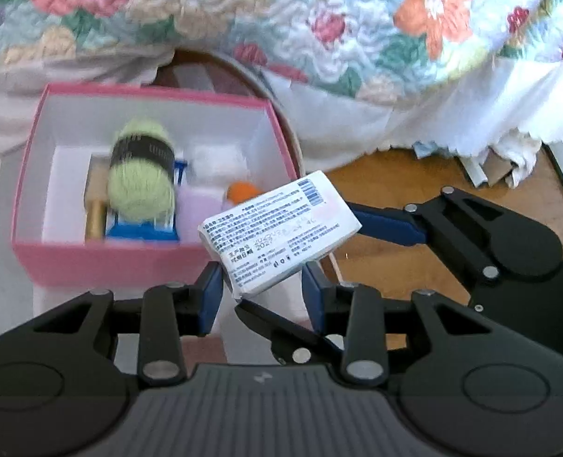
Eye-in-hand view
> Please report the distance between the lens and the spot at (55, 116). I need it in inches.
13.2
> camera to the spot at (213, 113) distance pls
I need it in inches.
16.2
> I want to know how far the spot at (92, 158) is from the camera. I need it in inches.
14.4
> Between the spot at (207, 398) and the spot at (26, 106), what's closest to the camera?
spot at (207, 398)
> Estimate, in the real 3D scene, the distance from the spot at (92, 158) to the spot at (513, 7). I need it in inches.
24.0
